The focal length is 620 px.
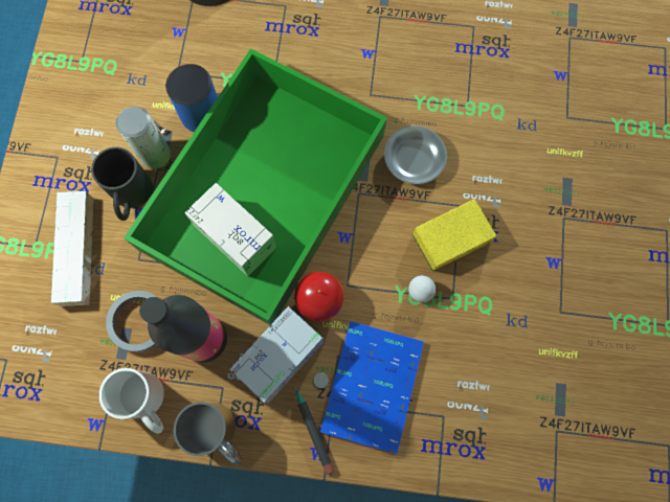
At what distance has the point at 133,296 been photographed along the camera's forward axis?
97.9 cm

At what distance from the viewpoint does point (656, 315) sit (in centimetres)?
100.8

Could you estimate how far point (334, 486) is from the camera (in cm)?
151.7

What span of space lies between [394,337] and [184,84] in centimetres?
52.2

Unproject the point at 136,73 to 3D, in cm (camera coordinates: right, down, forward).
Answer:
(-35.6, -31.8, 110.3)

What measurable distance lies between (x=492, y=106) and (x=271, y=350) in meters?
0.580

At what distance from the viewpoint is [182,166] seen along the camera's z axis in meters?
1.001

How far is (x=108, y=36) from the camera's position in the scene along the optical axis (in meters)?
1.121

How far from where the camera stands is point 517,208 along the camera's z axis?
1.050 m

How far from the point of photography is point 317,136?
1.074 meters

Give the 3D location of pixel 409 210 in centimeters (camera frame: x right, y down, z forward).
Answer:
(12.7, -6.8, 104.6)

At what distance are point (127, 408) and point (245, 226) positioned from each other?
338 mm

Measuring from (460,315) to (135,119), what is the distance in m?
0.594

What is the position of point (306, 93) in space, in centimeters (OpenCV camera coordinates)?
(-4.9, -27.1, 106.1)

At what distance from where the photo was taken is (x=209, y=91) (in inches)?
38.55

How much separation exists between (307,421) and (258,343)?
0.482 feet

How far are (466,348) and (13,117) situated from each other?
4.793 feet

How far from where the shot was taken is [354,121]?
106.4 centimetres

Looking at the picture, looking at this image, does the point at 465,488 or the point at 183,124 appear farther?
the point at 183,124

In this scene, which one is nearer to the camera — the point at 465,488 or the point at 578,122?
the point at 465,488
